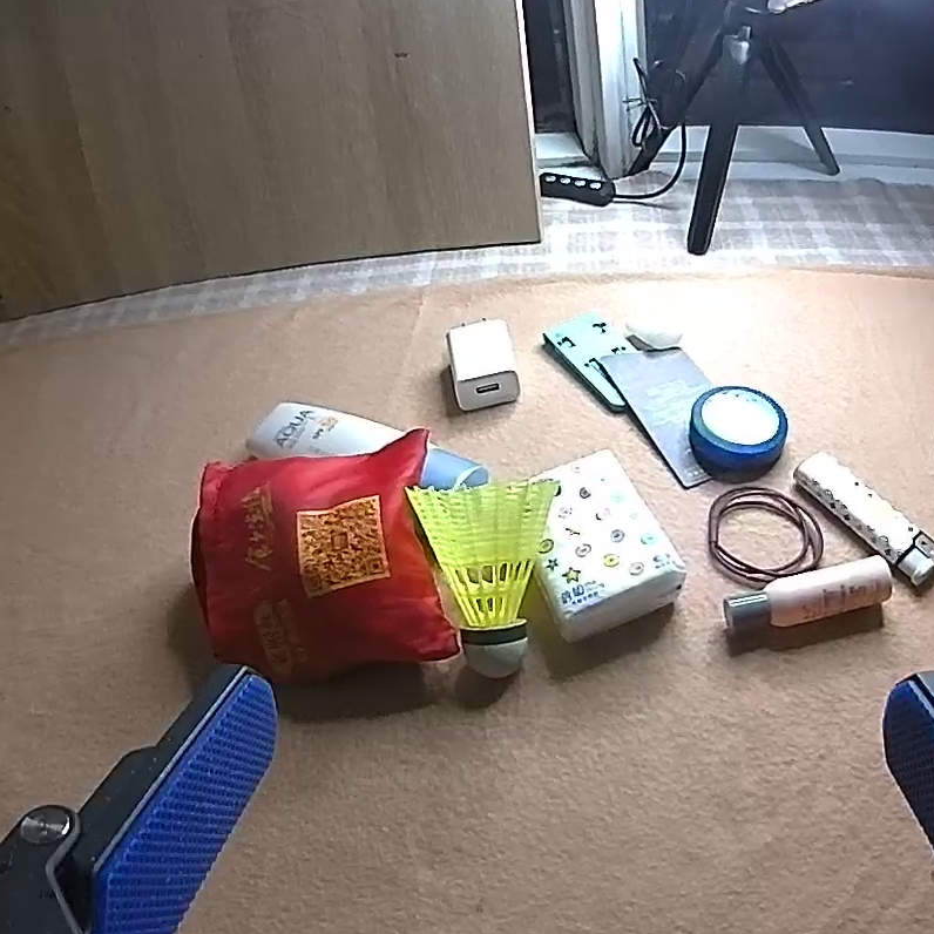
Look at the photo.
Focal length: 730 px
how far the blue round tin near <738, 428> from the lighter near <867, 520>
Approximately 8.1 centimetres.
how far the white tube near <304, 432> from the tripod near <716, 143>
Approximately 35.8 centimetres.
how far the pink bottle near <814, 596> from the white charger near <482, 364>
Approximately 22.4 centimetres.
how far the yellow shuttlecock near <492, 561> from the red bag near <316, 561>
Approximately 7.2 centimetres.
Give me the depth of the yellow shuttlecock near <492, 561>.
Depth: 28.2 centimetres.
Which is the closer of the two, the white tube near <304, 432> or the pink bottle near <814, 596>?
Looks like the pink bottle.
